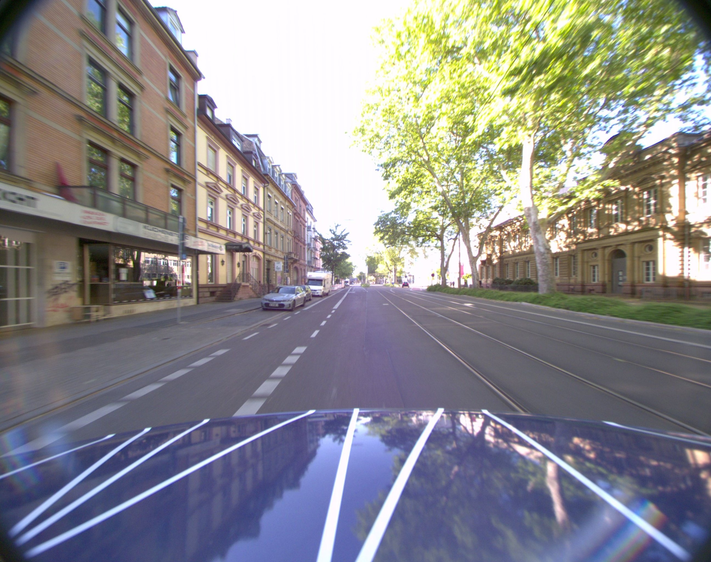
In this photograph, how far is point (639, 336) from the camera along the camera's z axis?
7.41 meters

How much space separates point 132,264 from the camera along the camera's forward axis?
14.8 m

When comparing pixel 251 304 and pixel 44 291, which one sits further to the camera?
pixel 251 304

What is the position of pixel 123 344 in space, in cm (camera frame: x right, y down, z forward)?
(-627, 162, 671)

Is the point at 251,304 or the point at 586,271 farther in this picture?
the point at 586,271

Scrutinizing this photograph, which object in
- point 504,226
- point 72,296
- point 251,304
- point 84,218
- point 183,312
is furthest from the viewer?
point 504,226

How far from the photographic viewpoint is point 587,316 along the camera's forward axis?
37.1 ft

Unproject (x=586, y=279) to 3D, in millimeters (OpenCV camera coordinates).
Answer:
(22132, -397, 24093)

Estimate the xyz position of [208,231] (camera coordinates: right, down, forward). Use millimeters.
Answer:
(-10080, -3554, 16976)

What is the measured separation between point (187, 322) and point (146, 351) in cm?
421

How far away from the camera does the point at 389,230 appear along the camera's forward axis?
3743 cm

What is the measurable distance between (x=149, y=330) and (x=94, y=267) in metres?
8.07

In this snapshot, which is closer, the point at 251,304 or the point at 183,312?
the point at 183,312

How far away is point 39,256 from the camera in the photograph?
8.15 m

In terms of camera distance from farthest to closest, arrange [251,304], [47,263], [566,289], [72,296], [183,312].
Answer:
[566,289] > [251,304] > [183,312] > [72,296] > [47,263]

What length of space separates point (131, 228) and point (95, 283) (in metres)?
4.66

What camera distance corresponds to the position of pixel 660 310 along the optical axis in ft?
29.6

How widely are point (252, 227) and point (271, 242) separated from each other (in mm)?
4921

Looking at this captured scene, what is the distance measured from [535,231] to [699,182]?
1207 cm

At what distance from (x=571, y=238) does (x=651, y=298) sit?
10.3 metres

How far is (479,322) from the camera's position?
9917 millimetres

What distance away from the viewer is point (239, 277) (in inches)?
749

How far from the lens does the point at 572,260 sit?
26.7 metres
